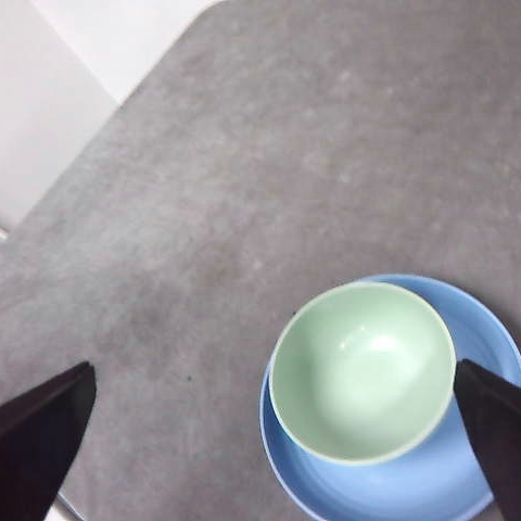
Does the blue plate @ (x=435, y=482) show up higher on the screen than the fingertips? No.
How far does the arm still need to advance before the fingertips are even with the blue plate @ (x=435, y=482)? Looking down the gripper's axis, the fingertips are behind the blue plate @ (x=435, y=482) by 15.6 centimetres.
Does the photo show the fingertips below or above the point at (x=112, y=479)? The fingertips appear above the point at (x=112, y=479) in the photo.
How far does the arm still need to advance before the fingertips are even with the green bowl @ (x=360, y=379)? Looking down the gripper's axis, the fingertips are behind the green bowl @ (x=360, y=379) by 23.2 centimetres.
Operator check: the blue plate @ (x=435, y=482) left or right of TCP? Relative to the end effector, the blue plate @ (x=435, y=482) falls on the right.
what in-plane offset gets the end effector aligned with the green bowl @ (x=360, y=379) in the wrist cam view The lateral and vertical move bringing the gripper in line with the green bowl @ (x=360, y=379) is 7.0 centimetres right and 16.4 centimetres down.
